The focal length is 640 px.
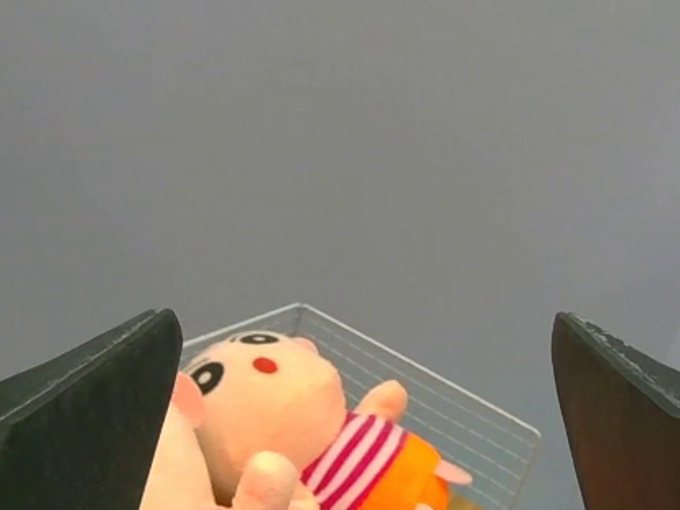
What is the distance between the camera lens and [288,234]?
2.481 ft

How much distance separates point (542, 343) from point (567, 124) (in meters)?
0.34

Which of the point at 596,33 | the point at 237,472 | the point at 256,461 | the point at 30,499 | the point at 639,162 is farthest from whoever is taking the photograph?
the point at 639,162

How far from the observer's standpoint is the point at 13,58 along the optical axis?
1.966 feet

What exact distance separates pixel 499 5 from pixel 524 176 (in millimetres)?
223

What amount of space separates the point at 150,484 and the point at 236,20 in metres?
0.50

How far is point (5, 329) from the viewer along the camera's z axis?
0.71m

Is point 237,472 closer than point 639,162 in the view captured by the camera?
Yes

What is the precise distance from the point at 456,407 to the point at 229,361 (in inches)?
6.66

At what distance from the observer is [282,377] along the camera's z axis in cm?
34.4

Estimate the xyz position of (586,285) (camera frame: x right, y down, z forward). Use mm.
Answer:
(372, 46, 940)

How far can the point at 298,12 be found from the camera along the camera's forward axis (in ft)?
2.14

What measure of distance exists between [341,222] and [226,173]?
150 millimetres

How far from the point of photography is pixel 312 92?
692 millimetres

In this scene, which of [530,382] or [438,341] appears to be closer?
[438,341]

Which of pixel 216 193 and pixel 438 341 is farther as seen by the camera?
pixel 438 341

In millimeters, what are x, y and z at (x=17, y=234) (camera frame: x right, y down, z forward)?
(-322, -22, 671)

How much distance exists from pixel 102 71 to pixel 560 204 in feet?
1.94

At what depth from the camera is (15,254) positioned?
67.9 centimetres

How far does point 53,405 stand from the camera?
0.10 m

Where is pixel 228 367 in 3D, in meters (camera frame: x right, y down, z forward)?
(-0.058, 0.059, 0.350)

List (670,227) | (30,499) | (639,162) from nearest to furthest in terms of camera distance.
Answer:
(30,499) → (639,162) → (670,227)

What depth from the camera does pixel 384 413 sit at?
385 millimetres
